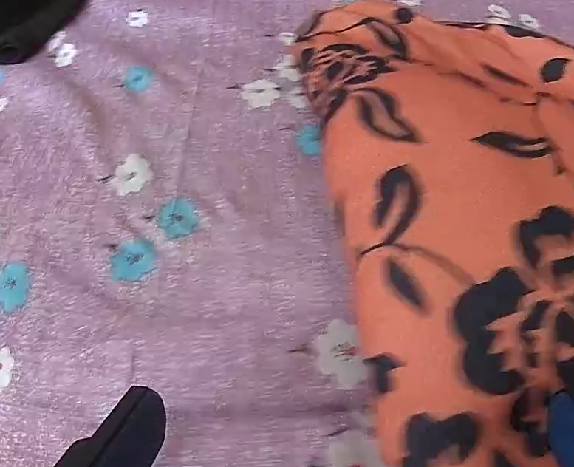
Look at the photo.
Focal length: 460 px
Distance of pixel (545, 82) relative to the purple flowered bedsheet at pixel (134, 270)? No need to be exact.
around 0.23 m

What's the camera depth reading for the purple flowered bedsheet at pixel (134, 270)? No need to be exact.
around 0.19 m

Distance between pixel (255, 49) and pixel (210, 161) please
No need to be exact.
around 0.11 m

